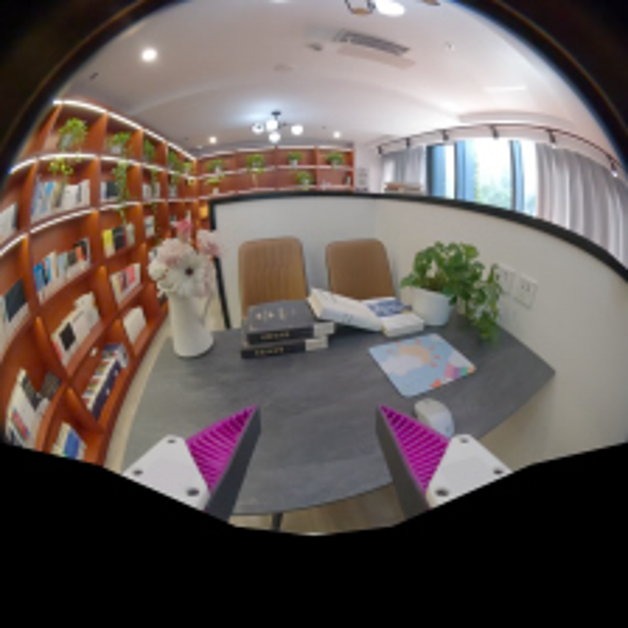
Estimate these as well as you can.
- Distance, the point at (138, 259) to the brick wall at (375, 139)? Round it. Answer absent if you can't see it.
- absent
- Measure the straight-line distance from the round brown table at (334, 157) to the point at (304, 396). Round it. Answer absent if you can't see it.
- absent
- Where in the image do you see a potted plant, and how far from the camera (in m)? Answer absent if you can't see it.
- (458, 281), 0.63 m
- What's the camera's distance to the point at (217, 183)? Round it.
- Approximately 4.08 m.
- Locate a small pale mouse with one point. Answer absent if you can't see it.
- (433, 419)
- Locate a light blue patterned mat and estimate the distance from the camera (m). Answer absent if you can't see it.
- (421, 365), 0.59 m
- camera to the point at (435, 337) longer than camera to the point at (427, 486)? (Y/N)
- Y
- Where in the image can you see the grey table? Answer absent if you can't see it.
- (309, 407)
